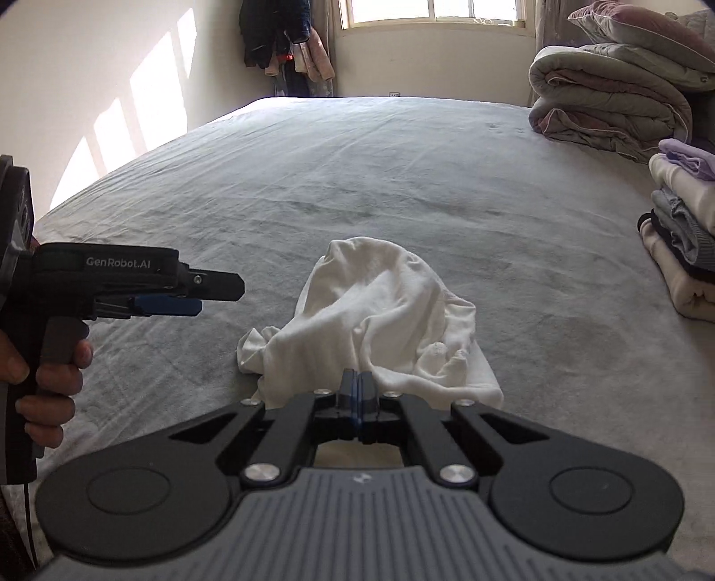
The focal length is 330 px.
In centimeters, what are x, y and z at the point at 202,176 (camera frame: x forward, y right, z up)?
(67.7, -36.6, 27.9)

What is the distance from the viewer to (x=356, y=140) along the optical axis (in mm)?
732

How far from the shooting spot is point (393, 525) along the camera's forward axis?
0.044 meters

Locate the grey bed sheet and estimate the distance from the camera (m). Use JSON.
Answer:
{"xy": [357, 178], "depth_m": 0.530}

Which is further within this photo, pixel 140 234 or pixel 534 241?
pixel 140 234

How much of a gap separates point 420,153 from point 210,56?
7.221 feet

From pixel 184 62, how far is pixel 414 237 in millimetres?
2309

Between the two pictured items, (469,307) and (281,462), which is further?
(469,307)

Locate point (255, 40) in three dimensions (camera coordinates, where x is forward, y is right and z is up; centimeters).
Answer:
(185.1, -77.7, 191.7)

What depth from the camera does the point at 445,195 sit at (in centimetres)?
45.6

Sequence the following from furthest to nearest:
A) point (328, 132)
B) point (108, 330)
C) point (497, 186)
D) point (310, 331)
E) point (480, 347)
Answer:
1. point (328, 132)
2. point (497, 186)
3. point (108, 330)
4. point (480, 347)
5. point (310, 331)

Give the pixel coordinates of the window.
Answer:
[428, 13]

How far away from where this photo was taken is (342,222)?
1.391 ft

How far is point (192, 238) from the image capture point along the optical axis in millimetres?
438

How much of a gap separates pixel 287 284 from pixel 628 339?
1.106 feet

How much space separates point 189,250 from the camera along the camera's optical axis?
411mm

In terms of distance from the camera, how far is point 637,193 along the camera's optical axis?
441 millimetres

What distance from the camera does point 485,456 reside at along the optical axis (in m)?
0.066

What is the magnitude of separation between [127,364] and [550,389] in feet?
1.212
